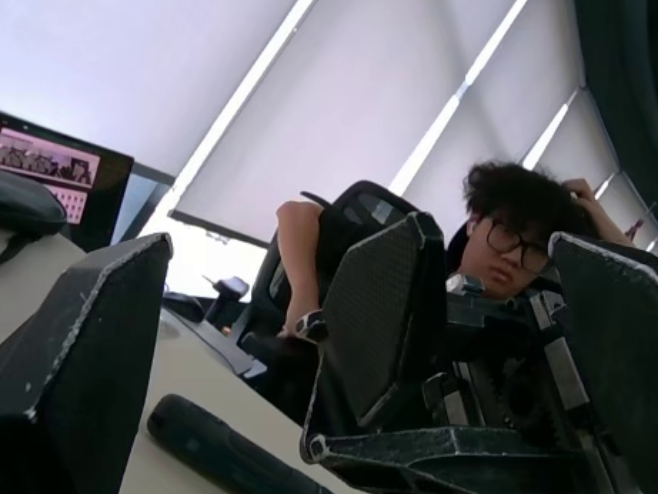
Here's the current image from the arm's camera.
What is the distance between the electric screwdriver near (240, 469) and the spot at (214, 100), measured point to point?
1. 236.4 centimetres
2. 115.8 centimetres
2
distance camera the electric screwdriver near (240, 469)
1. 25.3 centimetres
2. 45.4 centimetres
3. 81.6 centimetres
2
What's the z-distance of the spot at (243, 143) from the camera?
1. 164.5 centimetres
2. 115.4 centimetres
1
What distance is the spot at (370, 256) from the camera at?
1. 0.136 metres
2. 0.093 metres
1
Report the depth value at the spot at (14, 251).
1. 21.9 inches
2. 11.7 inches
1
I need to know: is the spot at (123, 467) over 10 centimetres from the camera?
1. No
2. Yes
1
